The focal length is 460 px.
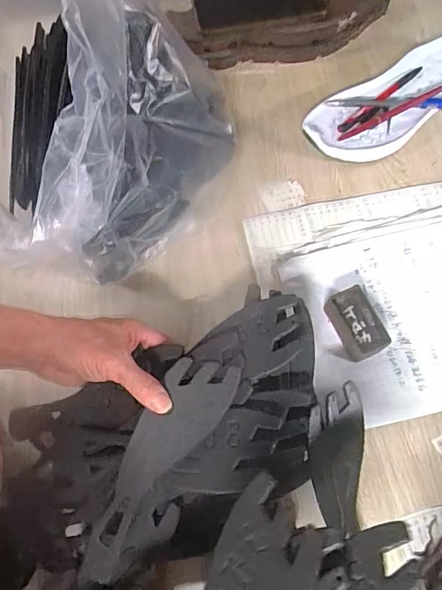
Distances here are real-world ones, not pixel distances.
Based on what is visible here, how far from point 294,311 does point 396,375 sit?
0.14 m

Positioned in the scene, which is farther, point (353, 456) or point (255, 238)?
point (255, 238)

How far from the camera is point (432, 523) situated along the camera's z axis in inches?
17.23

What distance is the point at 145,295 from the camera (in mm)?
515

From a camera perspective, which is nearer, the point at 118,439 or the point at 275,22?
the point at 118,439

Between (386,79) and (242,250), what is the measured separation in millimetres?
292

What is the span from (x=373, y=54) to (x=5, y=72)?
48.6cm

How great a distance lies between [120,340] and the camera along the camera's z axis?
1.285 ft

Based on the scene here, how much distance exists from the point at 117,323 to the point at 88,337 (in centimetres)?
3.3

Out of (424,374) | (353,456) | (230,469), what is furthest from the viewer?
(424,374)

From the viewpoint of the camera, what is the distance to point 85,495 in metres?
0.40

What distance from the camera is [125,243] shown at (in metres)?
0.45

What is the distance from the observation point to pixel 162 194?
426 mm

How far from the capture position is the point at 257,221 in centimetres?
54.0

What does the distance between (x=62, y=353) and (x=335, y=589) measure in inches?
9.90

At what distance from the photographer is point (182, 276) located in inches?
20.42

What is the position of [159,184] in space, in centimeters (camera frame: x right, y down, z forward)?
(-5.7, -10.3, 42.1)

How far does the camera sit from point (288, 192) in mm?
558

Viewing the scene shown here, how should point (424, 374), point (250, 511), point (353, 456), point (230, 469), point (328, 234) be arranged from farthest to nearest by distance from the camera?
1. point (328, 234)
2. point (424, 374)
3. point (353, 456)
4. point (230, 469)
5. point (250, 511)

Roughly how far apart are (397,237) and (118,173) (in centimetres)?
32.4

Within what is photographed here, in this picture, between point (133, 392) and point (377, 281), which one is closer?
point (133, 392)

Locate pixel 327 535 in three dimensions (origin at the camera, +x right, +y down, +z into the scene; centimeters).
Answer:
(6.5, 14.6, 28.3)

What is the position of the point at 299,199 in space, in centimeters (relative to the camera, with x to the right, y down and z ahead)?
(9.5, -11.6, 55.7)
